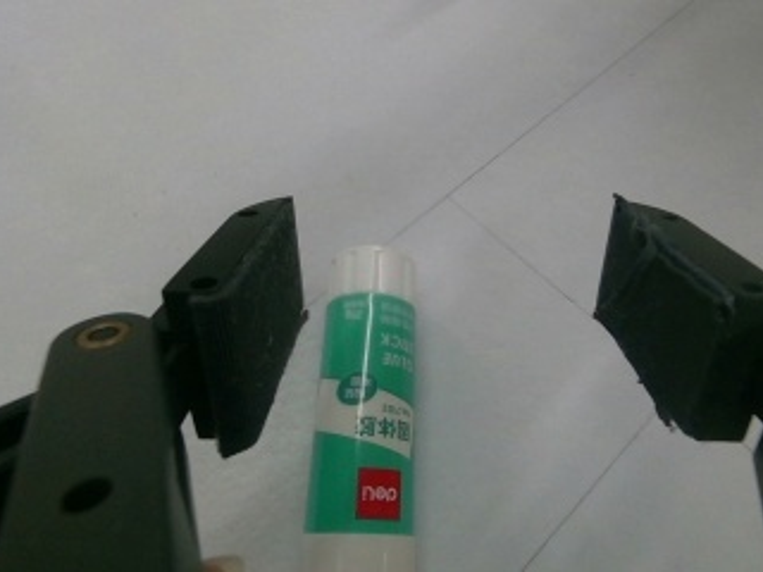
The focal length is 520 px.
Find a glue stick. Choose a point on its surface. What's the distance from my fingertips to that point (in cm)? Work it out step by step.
Where the fingertips would meet: at (440, 263), depth ≈ 10.8 cm
Glue stick: at (358, 518), depth ≈ 10.9 cm
Forward = object depth - fingertip depth = 10.9 - 10.8 = 0.1 cm
Right of the fingertips ≈ -1.7 cm
Down from the fingertips ≈ 5.4 cm
Distance = √(forward² + right² + down²) = √(0.1² + (-1.7)² + 5.4²) = 5.7 cm
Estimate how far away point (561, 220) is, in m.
0.172
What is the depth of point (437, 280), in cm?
16.3
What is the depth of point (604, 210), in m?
0.173
